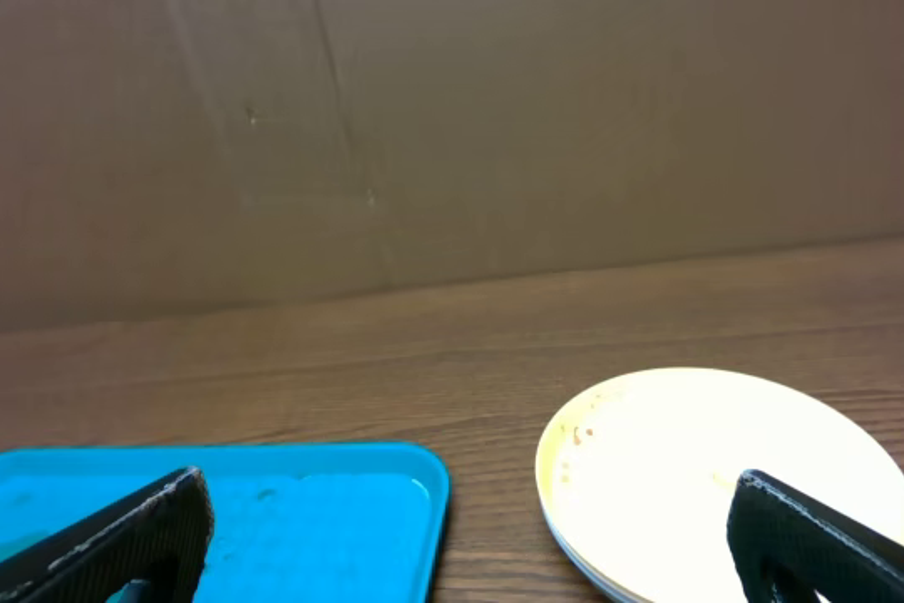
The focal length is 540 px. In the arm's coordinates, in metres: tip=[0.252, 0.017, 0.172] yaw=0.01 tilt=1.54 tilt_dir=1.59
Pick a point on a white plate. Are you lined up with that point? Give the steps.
White plate: at (652, 441)
Spot straight below the gripper: below the picture
Error right in the picture ~ 0.089 m
Error up in the picture ~ 0.198 m
Picture right, in the arm's axes = (cos(yaw), sin(yaw)) = (cos(0.01), sin(0.01)) = (1.000, 0.010)
Picture up, in the arm's axes = (-sin(yaw), cos(yaw)) = (-0.010, 1.000)
Move = error right * picture right + error up * picture up = 0.089 * (1.000, 0.010) + 0.198 * (-0.010, 1.000) = (0.087, 0.199) m
Target = tip + move = (0.252, 0.017) + (0.087, 0.199) = (0.339, 0.216) m
Distance to move = sqrt(0.087**2 + 0.199**2) = 0.217 m
Lined up (within 0.02 m)? 0.217 >= 0.02, so no
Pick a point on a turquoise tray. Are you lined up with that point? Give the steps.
Turquoise tray: at (328, 508)
Spot straight below the gripper: below the picture
Error right in the picture ~ -0.120 m
Error up in the picture ~ 0.182 m
Picture right, in the arm's axes = (cos(yaw), sin(yaw)) = (cos(0.01), sin(0.01)) = (1.000, 0.010)
Picture up, in the arm's axes = (-sin(yaw), cos(yaw)) = (-0.010, 1.000)
Move = error right * picture right + error up * picture up = -0.120 * (1.000, 0.010) + 0.182 * (-0.010, 1.000) = (-0.122, 0.181) m
Target = tip + move = (0.252, 0.017) + (-0.122, 0.181) = (0.130, 0.198) m
Distance to move = sqrt((-0.122)**2 + 0.181**2) = 0.218 m
Lined up (within 0.02 m)? 0.218 >= 0.02, so no
